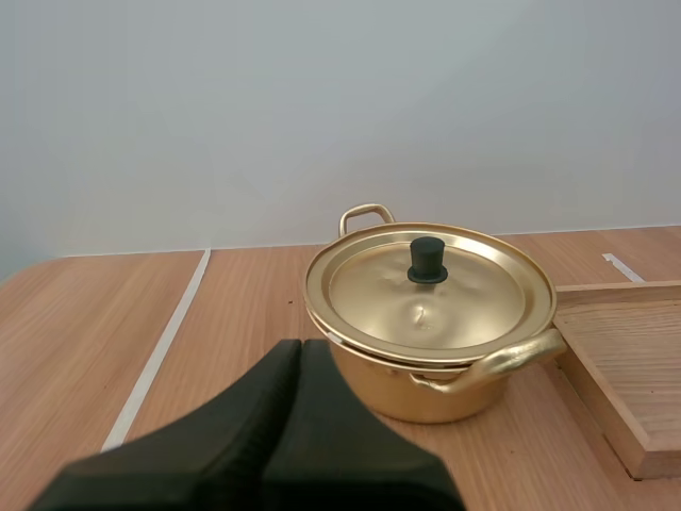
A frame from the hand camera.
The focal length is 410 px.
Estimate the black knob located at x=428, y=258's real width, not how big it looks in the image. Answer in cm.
The black knob located at x=428, y=258: about 2 cm.

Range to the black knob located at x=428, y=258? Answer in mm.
Around 272 mm.

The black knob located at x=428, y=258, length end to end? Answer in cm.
3 cm or so.

